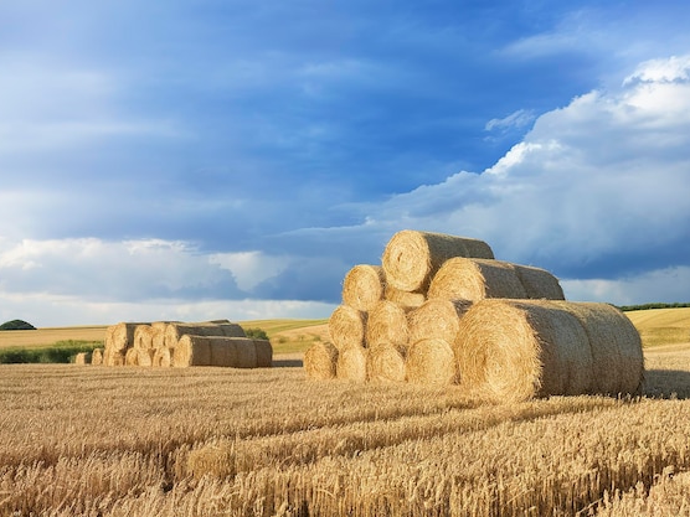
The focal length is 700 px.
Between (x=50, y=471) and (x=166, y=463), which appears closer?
(x=50, y=471)

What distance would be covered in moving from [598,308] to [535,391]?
8.82 feet

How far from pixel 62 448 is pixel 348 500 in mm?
2698

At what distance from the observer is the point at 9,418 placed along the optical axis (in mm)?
7462

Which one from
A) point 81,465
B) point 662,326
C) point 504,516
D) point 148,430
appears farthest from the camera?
point 662,326

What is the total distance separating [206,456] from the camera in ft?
16.9

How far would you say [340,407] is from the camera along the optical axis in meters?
8.09

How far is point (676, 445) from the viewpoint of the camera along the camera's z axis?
228 inches

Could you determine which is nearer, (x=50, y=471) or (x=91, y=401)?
(x=50, y=471)

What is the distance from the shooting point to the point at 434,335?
11.2m

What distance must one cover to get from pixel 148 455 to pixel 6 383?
9.34m

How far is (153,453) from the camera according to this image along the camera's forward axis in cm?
555

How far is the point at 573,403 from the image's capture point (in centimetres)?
859

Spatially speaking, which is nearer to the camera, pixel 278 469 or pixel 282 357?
pixel 278 469

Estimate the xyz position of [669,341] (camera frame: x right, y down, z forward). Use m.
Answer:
(13.38, 3.43, 29.28)

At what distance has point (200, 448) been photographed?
5658 mm

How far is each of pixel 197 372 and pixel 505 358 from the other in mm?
8800

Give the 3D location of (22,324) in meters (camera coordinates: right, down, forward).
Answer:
(-24.68, 5.05, 53.44)

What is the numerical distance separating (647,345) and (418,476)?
2740 cm

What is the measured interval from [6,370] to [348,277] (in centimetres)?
1054

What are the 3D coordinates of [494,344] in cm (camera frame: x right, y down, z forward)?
(209, 120, 985)

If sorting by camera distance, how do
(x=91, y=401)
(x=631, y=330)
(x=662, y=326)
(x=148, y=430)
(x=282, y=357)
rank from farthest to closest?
(x=662, y=326), (x=282, y=357), (x=631, y=330), (x=91, y=401), (x=148, y=430)

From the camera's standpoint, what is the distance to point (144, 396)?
10304mm
